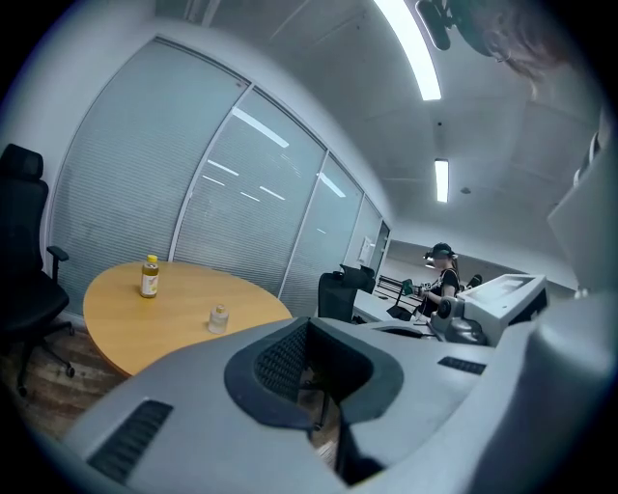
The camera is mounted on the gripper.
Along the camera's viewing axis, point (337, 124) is 1.6 m out.
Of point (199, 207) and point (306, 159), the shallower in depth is point (199, 207).
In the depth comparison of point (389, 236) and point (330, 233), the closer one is point (330, 233).
